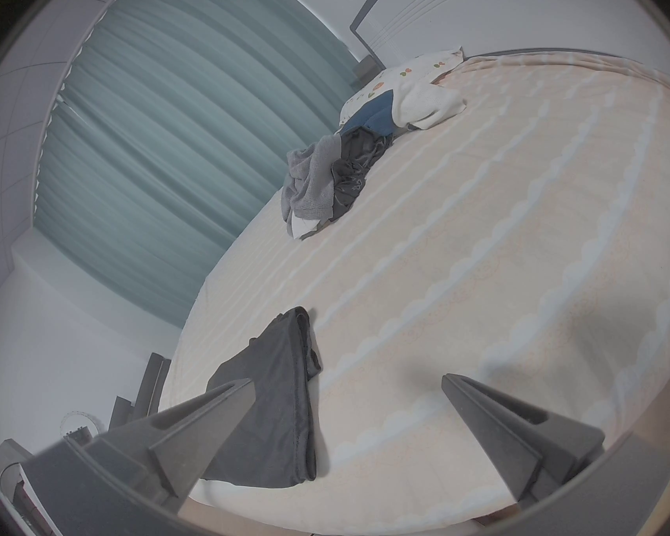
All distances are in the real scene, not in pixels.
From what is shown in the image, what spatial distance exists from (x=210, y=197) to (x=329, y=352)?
5.708 ft

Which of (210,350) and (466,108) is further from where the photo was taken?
(210,350)

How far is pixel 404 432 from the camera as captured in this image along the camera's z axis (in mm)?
118

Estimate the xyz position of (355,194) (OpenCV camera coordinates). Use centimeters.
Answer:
(3.9, -14.4, 38.9)

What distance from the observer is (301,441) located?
0.160m

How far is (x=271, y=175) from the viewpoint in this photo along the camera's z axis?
4.836 feet

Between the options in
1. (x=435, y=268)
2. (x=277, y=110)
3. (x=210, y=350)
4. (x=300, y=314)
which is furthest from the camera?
(x=277, y=110)

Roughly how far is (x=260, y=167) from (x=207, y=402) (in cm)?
167.1

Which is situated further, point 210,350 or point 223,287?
point 223,287

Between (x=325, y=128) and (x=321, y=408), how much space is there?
5.404ft

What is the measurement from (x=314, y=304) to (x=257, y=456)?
0.215 meters

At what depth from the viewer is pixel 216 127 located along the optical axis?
118.5 cm

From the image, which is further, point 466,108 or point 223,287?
point 223,287

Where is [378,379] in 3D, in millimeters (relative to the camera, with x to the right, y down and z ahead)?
(38, 96, 160)

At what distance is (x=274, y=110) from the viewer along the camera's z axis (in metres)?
1.206

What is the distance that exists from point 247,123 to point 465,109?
1.457m

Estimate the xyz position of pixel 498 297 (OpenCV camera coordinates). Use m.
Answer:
(0.124, 0.021, 0.127)

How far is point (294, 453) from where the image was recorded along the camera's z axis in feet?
0.504

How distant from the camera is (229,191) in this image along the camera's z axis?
1.481m

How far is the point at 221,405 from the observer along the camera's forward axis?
0.064m

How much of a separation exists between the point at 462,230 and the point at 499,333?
0.361ft

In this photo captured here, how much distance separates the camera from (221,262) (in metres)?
1.340

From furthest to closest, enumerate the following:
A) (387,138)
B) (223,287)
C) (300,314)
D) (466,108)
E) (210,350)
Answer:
(223,287) > (210,350) > (387,138) > (466,108) > (300,314)
